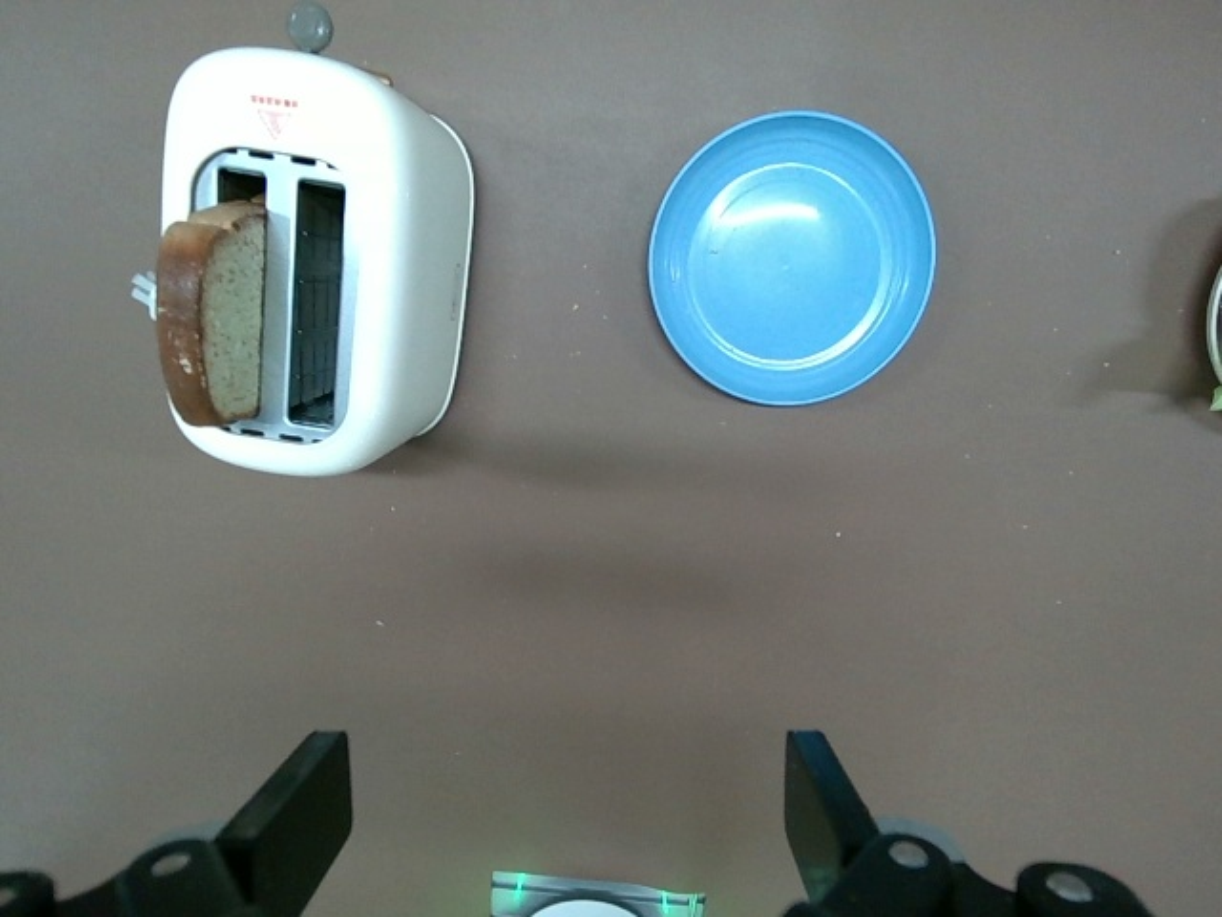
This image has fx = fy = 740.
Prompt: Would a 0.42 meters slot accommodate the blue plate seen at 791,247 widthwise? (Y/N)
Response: Y

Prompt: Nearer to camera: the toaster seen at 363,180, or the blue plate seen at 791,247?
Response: the toaster

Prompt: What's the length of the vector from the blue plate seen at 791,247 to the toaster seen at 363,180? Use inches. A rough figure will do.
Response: 12 inches

